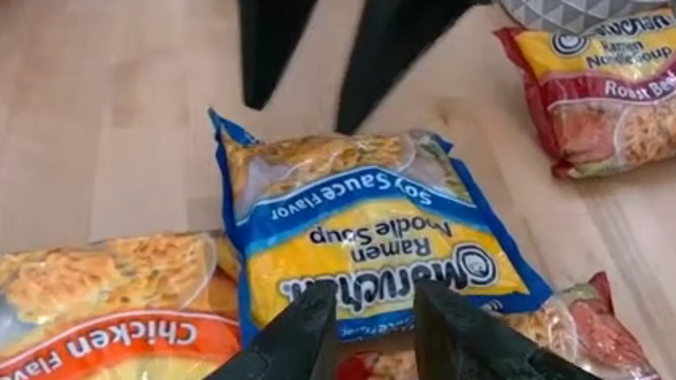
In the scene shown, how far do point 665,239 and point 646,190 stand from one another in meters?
0.037

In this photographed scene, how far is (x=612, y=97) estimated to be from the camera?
0.327 m

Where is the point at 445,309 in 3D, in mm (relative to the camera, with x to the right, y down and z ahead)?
(18, 20, 88)

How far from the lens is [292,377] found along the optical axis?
65mm

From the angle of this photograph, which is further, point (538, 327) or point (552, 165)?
point (552, 165)

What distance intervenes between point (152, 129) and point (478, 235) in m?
0.186

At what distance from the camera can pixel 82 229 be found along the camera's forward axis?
0.247m

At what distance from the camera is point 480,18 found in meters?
0.426

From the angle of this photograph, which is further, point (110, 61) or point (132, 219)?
point (110, 61)

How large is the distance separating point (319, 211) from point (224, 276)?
48 mm

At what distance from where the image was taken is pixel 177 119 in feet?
0.989

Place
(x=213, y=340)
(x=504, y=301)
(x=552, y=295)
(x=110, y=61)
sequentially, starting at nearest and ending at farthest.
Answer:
1. (x=213, y=340)
2. (x=504, y=301)
3. (x=552, y=295)
4. (x=110, y=61)

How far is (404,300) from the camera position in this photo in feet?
0.668

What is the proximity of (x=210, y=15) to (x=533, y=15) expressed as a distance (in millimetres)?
247

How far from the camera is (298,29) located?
0.257 m

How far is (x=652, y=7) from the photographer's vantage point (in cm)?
38.8

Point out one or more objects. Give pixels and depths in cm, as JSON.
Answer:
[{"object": "orange chicken packet", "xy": [86, 313], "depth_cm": 18.9}, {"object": "blue-yellow packet", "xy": [367, 232], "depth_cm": 21.3}]

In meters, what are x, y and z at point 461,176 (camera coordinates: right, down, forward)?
(0.058, -0.006, 0.250)
